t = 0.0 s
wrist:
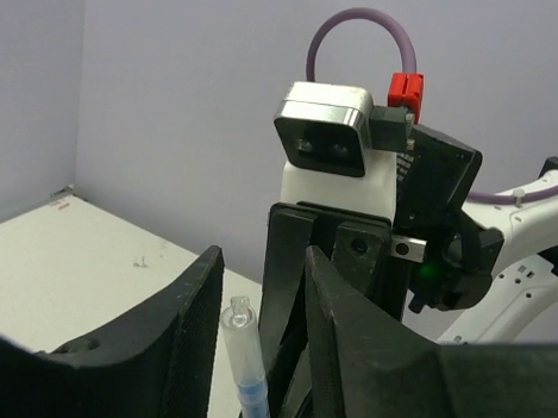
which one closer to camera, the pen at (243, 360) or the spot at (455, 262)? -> pen at (243, 360)
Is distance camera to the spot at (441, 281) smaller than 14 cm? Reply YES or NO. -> NO.
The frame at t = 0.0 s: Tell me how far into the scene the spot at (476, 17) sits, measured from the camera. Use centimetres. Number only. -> 63.5
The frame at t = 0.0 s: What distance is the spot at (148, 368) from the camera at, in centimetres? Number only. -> 6.4
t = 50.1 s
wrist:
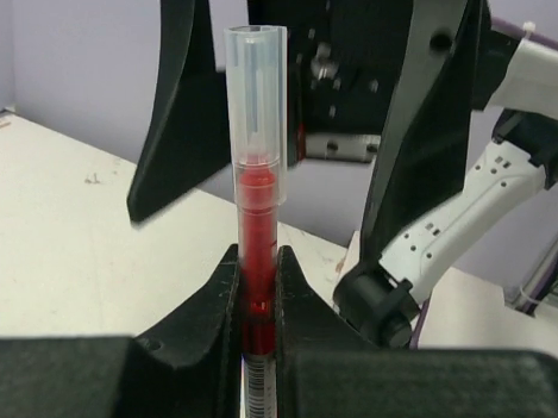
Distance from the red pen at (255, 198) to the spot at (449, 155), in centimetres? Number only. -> 10.1
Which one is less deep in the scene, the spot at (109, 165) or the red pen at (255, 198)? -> red pen at (255, 198)
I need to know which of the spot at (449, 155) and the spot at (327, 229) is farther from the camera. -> spot at (327, 229)
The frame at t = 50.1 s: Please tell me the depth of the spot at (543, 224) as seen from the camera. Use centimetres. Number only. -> 72.0
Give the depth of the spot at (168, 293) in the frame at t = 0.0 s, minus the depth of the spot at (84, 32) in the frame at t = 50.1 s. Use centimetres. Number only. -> -72.3
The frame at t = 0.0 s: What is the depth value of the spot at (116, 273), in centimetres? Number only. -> 79.7
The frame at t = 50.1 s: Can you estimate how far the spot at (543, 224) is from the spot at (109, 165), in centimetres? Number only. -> 73.4
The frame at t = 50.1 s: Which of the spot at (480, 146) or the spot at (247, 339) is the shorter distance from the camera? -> spot at (247, 339)
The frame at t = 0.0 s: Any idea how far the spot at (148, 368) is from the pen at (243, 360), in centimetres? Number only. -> 9.1
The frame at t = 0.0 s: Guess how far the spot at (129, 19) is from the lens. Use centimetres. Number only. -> 85.4
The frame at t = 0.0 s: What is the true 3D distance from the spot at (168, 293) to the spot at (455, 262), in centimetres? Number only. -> 26.1
